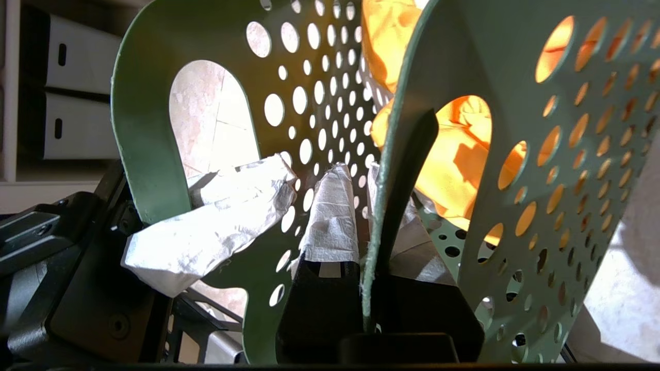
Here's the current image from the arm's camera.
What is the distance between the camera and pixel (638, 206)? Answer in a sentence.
Relative to the camera, pixel (638, 206) sits at a depth of 53.9 cm.
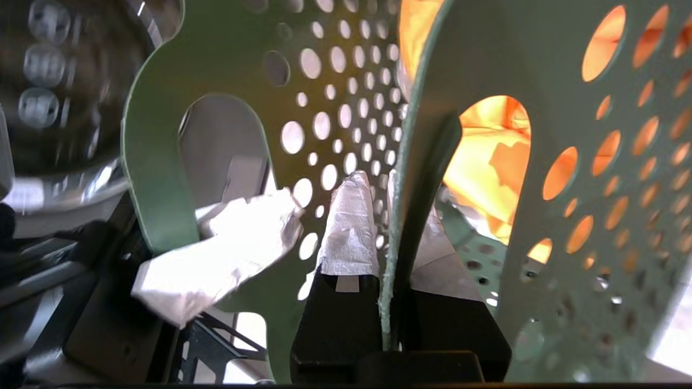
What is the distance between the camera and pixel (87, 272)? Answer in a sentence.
Relative to the camera, pixel (87, 272) sits at a depth of 15.2 cm.
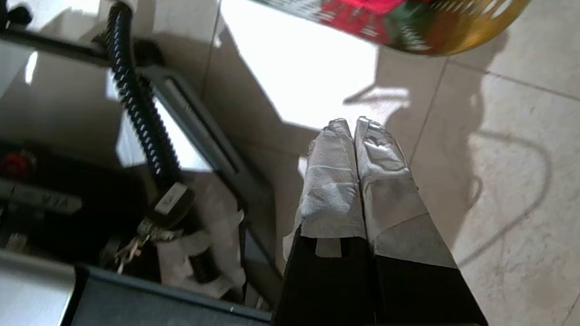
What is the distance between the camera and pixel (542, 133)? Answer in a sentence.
Relative to the camera, pixel (542, 133) sits at a depth of 56.7 cm.
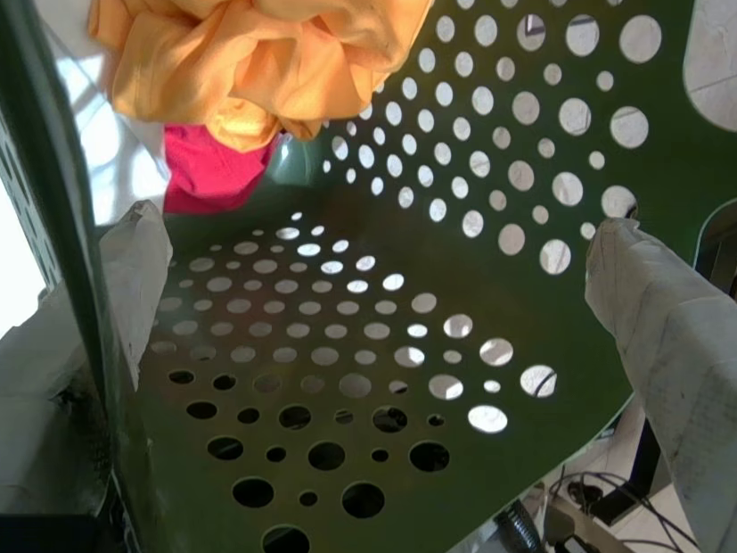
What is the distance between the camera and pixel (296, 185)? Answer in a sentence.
Relative to the camera, pixel (296, 185) sits at a depth of 41.3 cm.
